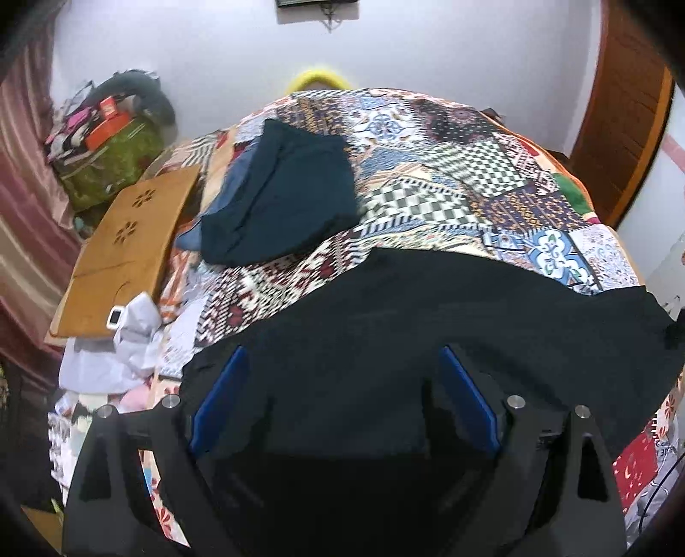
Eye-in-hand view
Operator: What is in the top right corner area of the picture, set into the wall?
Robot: It is a brown wooden door.
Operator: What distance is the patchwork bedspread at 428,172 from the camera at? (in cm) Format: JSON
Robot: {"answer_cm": 39.1}
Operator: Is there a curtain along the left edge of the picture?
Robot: Yes, there is.
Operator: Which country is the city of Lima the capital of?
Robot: Peru
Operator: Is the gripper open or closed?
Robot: The gripper is open, with its two fingers spread wide apart.
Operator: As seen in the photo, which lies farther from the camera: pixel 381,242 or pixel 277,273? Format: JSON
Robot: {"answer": "pixel 277,273"}
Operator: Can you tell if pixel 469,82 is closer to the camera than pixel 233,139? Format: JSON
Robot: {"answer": false}
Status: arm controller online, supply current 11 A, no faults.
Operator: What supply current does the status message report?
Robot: The reported supply current is 11 A.
